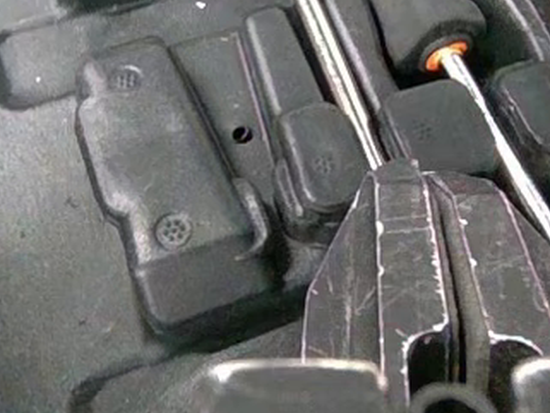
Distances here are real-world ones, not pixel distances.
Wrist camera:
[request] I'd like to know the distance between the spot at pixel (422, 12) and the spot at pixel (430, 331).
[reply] roughly 0.07 m
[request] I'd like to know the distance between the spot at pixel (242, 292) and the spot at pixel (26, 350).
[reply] roughly 0.04 m
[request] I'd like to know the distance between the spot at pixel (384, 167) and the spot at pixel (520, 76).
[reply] roughly 0.04 m
